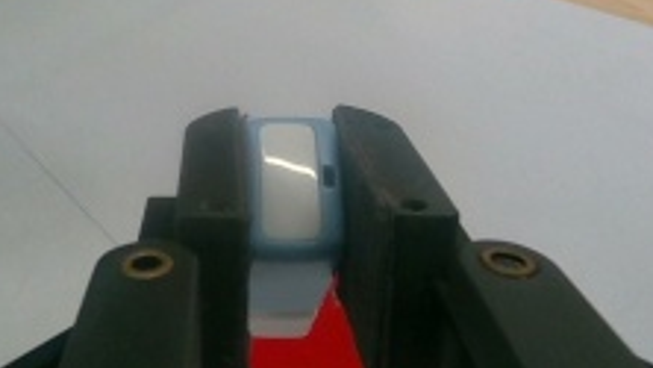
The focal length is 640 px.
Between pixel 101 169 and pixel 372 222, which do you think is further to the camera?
pixel 101 169

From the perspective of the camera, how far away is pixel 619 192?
0.283m

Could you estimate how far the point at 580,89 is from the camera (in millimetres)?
336

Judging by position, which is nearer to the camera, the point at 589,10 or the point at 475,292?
the point at 475,292

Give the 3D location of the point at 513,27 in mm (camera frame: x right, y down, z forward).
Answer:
(106, -91, 380)

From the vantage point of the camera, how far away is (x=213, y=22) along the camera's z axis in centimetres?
40.1

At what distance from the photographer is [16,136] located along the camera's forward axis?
1.049 ft

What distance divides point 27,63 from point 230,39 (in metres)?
0.128

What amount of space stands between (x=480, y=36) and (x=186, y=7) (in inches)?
7.41

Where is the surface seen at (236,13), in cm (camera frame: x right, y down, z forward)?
(-5.9, -11.2, 40.8)

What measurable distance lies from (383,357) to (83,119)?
0.969 ft

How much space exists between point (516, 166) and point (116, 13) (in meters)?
0.277

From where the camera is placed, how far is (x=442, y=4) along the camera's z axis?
405mm

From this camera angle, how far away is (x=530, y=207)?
27.8 centimetres

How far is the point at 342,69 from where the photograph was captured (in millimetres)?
357

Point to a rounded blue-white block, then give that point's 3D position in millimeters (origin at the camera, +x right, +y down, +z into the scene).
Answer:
(289,178), at (-5, -1, 80)

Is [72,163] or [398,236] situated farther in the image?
[72,163]

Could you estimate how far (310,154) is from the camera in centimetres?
8.2
